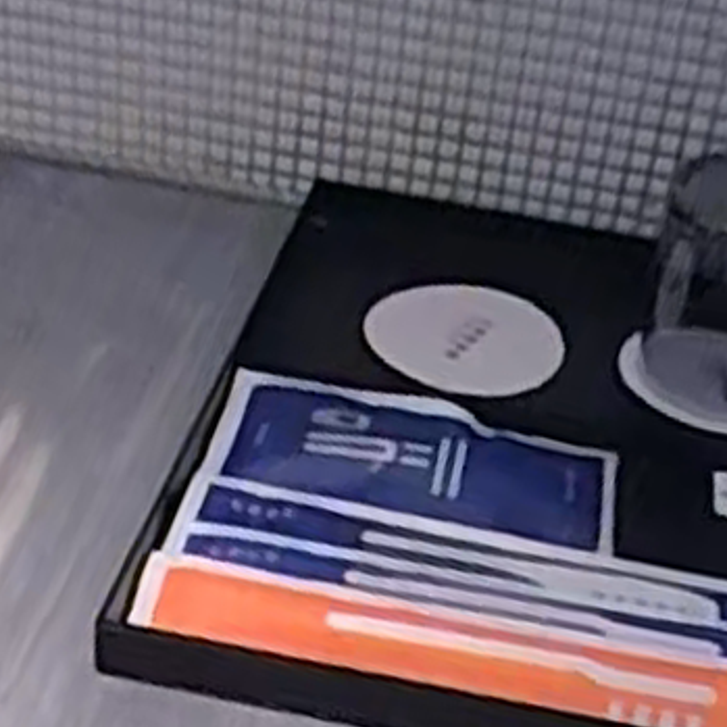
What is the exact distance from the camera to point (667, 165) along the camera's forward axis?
0.684 meters

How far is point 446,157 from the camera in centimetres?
68.0

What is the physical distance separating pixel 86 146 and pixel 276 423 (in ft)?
0.747

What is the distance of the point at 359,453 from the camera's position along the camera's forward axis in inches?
20.90

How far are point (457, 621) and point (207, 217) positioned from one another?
29.7 cm

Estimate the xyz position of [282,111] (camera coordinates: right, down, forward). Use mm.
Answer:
(-36, -110, 685)

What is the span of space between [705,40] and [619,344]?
5.38 inches

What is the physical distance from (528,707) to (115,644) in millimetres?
126

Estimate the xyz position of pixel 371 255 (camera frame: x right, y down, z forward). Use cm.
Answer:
(0.4, -4.7, 66.8)

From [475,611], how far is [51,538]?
0.477 ft

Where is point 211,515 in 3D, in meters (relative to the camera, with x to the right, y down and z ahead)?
(-0.052, 0.052, 0.510)

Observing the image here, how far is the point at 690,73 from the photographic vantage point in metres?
0.667

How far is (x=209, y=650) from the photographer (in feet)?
1.467

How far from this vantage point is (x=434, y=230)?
0.684 meters

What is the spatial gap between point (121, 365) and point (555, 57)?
0.225 meters

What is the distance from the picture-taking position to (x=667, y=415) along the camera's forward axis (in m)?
0.608

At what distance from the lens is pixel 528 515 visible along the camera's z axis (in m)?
0.522

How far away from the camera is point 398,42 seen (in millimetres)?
659
